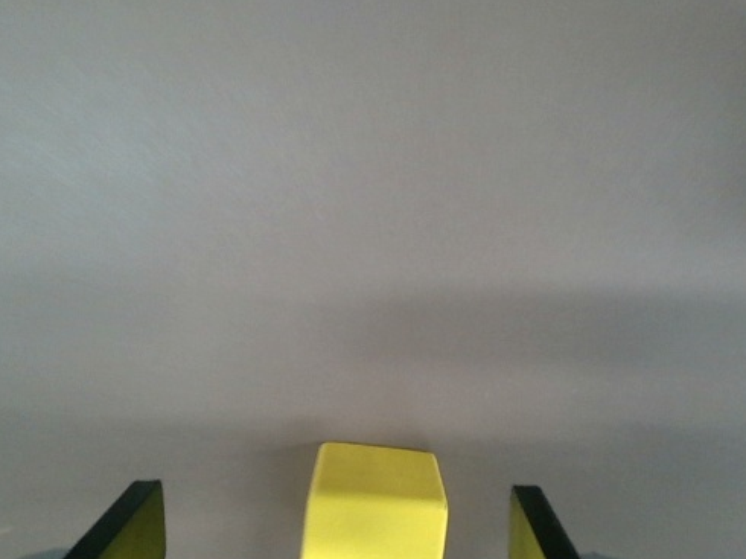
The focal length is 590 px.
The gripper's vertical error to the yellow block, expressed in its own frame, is 3.5 centimeters down.
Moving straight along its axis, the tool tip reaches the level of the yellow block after 4.3 centimeters.
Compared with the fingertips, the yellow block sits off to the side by 0.7 centimeters right.
